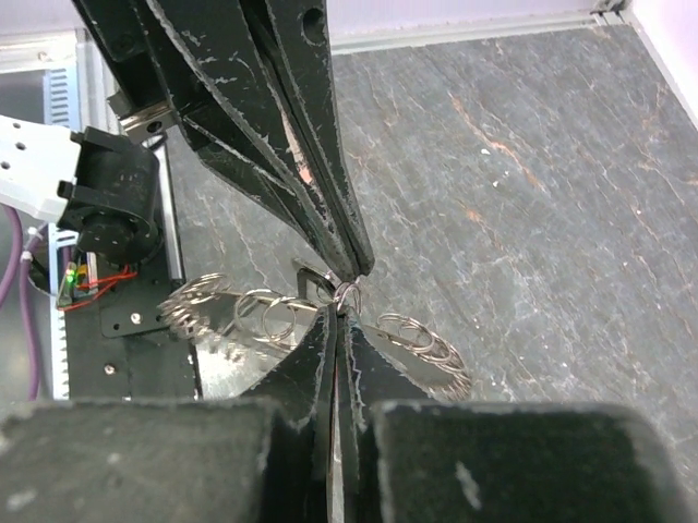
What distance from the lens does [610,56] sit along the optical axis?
690mm

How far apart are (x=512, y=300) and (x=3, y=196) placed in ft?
1.576

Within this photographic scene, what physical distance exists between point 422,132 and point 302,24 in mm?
489

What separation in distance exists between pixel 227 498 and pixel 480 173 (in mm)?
591

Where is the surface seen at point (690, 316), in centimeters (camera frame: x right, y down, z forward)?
(39.3, 6.3, 54.3)

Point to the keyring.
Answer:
(419,341)

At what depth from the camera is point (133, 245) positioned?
42.9 cm

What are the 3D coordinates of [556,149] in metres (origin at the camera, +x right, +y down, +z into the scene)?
(0.269, -0.145, 0.611)

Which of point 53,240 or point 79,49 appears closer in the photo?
point 53,240

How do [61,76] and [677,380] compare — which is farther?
[61,76]

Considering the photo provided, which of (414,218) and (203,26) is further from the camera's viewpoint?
(414,218)

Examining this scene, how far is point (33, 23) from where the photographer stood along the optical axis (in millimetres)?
567

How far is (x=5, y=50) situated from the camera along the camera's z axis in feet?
1.846

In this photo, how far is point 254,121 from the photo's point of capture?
0.131 metres

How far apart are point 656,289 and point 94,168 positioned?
0.598 m

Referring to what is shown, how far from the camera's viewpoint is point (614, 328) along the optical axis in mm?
525

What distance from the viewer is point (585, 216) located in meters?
0.578

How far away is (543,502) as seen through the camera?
30 millimetres
